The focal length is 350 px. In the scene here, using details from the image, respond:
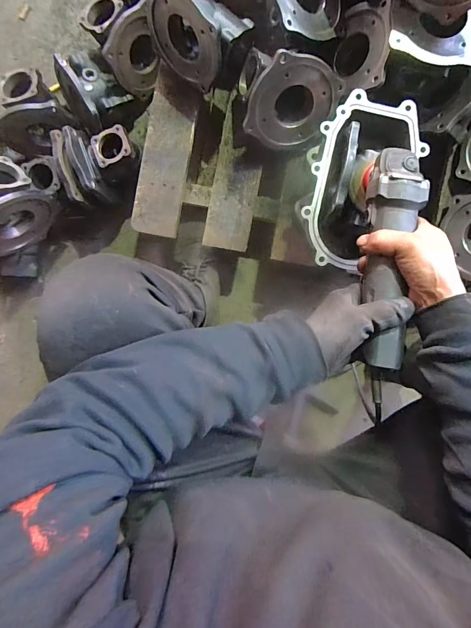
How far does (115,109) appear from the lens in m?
0.709

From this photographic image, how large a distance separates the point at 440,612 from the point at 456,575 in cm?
4.8

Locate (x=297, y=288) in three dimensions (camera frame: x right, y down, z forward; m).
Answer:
(0.148, -0.069, 0.805)

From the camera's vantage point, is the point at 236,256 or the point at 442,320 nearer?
the point at 442,320

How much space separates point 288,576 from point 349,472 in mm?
258

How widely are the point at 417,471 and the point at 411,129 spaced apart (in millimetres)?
477

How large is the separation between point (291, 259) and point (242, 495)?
42.3 centimetres

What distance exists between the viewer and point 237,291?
82.0 cm

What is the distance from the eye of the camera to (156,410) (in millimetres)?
313

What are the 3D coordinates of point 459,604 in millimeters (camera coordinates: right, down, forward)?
(145, 181, 248)

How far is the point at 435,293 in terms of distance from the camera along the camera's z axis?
0.357 m

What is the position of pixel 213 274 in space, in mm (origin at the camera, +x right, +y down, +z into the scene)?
(-44, -94, 738)

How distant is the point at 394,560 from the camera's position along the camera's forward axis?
27.2cm

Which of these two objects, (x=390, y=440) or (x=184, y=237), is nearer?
(x=390, y=440)

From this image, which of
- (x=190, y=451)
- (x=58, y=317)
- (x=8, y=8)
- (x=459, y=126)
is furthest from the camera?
(x=8, y=8)

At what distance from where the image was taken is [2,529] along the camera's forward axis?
219 mm

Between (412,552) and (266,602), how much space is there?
5.16 inches

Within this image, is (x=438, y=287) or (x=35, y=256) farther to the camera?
(x=35, y=256)

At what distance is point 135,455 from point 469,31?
693mm

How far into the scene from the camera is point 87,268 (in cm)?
35.2

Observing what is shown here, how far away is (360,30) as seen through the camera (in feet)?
1.635

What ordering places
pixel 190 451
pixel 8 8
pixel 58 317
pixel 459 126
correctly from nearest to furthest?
pixel 58 317
pixel 190 451
pixel 459 126
pixel 8 8

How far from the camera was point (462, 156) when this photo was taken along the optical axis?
1.886ft
